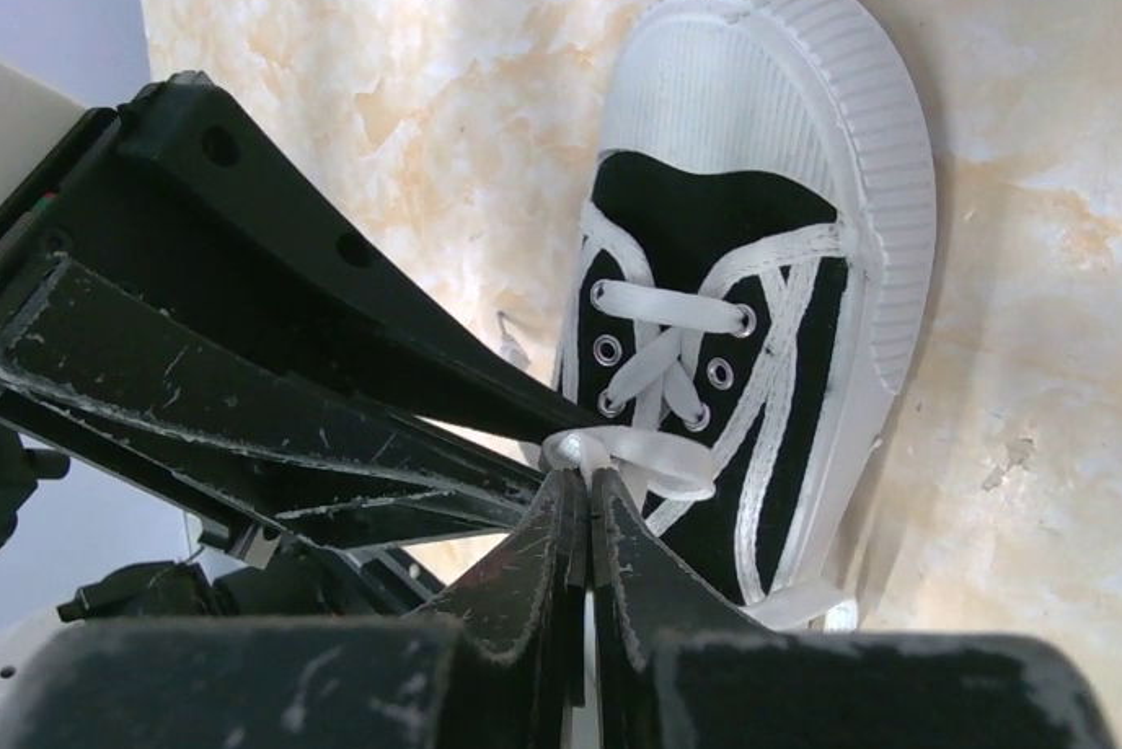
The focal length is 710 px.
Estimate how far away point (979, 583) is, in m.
0.194
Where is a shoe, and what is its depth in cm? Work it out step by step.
Position in the image: (737, 338)
Opposite edges: (578, 266), (919, 329)
Size in the image = sqrt((919 - 578)^2 + (329 - 266)^2) = 347 px
Actual size: about 9.3 cm
Distance from the camera = focal length * actual size / size in the image = 710 * 9.3 / 347 = 19.0 cm
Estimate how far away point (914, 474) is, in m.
0.200
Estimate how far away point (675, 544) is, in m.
0.192
